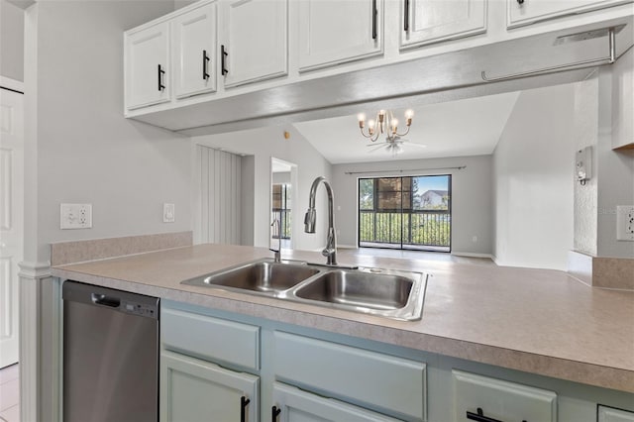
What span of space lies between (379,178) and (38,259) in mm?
7579

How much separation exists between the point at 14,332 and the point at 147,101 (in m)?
2.13

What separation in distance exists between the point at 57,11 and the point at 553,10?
2.08 metres

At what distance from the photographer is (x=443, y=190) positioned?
7574 millimetres

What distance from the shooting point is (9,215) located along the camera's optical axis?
2115mm

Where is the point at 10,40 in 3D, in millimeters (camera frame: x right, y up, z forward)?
(-2174, 1212, 2012)

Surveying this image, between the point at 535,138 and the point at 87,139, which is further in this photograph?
the point at 535,138

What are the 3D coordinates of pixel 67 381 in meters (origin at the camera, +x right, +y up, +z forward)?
(-1.21, -0.83, 1.38)

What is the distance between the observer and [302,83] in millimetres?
1197

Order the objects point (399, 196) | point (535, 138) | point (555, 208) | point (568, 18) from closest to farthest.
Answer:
1. point (568, 18)
2. point (555, 208)
3. point (535, 138)
4. point (399, 196)

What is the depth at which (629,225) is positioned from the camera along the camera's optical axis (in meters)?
1.02

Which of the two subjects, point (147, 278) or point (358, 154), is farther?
point (358, 154)

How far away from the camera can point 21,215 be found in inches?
86.2

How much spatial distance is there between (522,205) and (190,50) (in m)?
4.69

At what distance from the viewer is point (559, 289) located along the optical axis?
40.8 inches

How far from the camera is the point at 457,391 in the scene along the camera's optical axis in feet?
2.22

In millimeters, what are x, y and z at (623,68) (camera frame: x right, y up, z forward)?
(1047, 485, 969)

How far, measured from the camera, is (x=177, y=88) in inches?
57.4

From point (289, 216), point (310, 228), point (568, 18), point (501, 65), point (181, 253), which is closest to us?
point (568, 18)

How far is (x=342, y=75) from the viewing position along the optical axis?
3.68 ft

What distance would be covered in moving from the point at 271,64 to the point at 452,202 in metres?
7.16

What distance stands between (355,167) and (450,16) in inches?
289

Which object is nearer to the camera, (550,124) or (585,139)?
(585,139)
